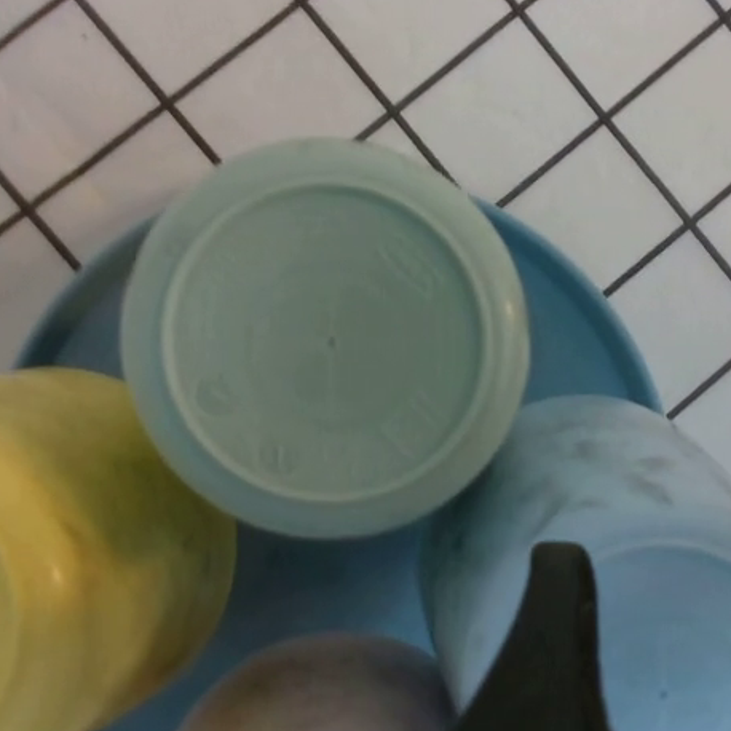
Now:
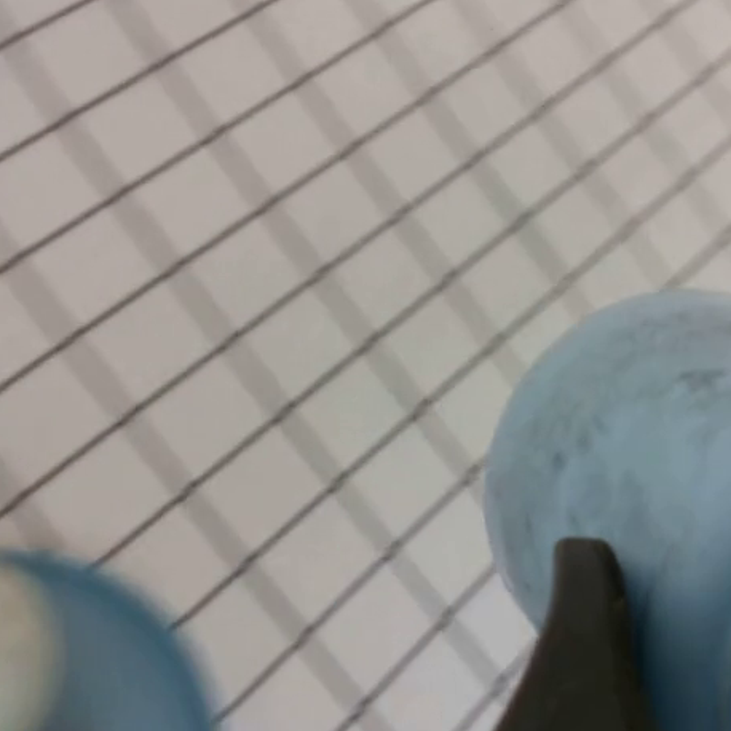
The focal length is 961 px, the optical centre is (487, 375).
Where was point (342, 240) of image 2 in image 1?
out of view
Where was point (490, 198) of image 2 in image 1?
out of view
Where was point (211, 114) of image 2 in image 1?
out of view
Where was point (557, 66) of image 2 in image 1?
out of view
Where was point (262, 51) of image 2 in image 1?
out of view
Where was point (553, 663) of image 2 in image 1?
on the gripper
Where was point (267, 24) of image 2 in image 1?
out of view
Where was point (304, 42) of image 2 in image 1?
out of view
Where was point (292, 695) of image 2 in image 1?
out of view
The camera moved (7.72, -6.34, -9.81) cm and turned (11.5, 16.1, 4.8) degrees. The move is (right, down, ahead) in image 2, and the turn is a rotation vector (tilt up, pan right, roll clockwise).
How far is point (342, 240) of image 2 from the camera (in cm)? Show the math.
Same point in image 1: out of view, so can't triangulate
Depth ≈ 47.5 cm
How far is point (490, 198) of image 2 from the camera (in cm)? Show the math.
Same point in image 1: out of view, so can't triangulate
Depth ≈ 51.1 cm
